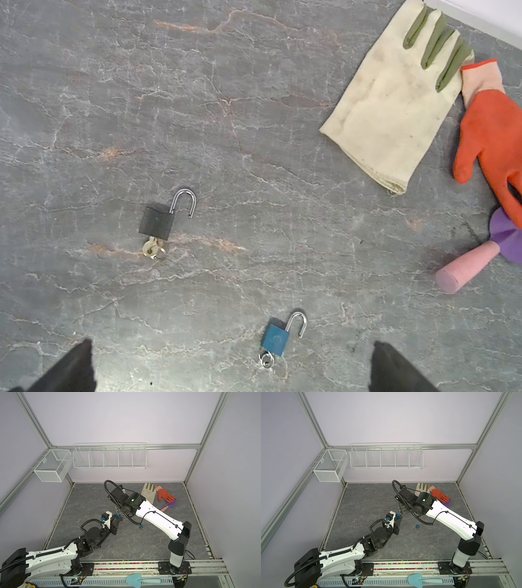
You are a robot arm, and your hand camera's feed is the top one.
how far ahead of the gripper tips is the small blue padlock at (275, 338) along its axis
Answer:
0.171 m
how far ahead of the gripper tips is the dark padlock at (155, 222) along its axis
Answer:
0.228 m
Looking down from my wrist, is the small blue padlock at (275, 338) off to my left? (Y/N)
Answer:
N
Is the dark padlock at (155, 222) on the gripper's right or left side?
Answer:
left
